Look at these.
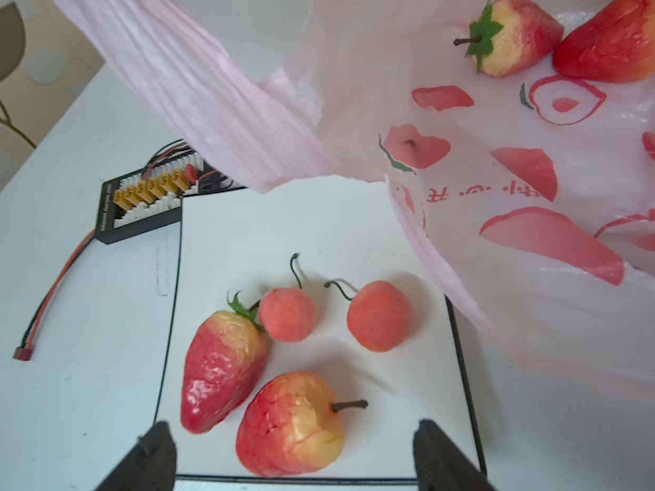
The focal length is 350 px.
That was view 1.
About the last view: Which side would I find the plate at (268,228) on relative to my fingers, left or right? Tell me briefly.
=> Left, no doubt.
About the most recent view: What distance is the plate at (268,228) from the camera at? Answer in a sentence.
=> I'd estimate 310 mm.
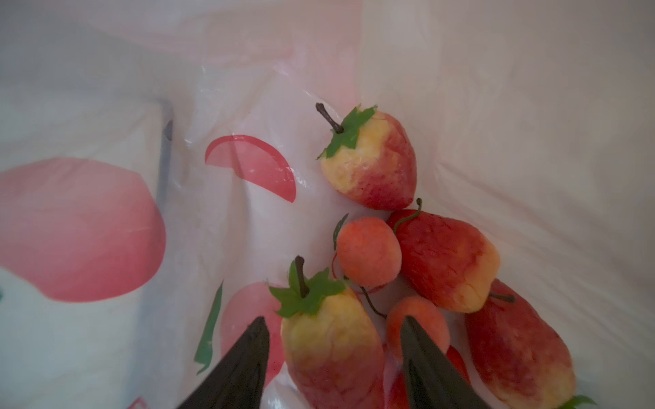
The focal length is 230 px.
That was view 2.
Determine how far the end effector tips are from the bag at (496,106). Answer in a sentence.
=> Distance is 264 mm.
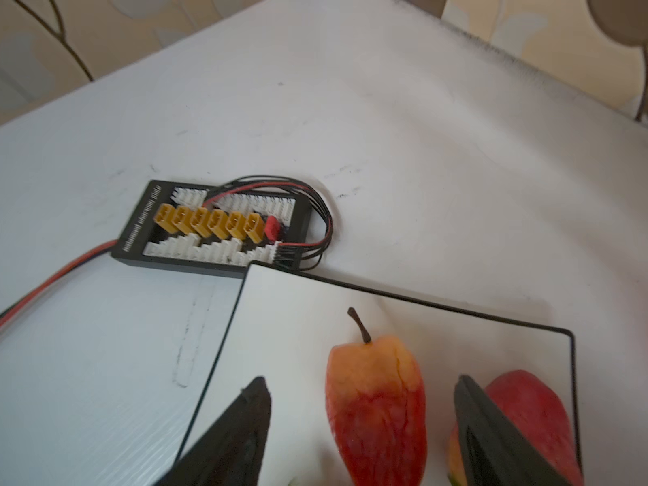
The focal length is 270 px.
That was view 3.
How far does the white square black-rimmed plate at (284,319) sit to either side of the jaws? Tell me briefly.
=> About 48 mm to the left, I think.
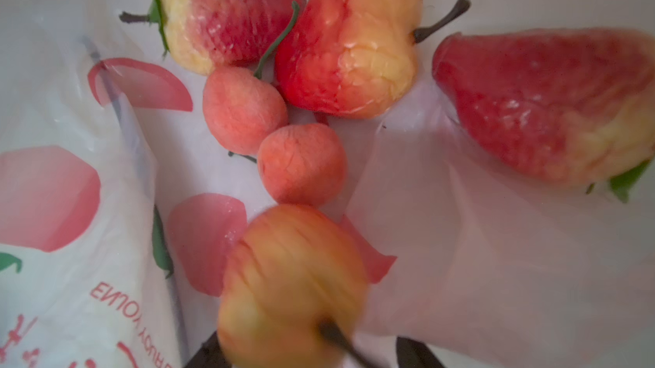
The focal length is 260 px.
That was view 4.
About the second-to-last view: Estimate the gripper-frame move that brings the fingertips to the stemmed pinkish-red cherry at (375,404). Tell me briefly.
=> 8 mm to the right, 36 mm down and 19 mm forward.
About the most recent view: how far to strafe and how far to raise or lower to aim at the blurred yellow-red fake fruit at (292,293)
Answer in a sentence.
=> Move 6 mm to the left and 24 mm up to align with the blurred yellow-red fake fruit at (292,293).
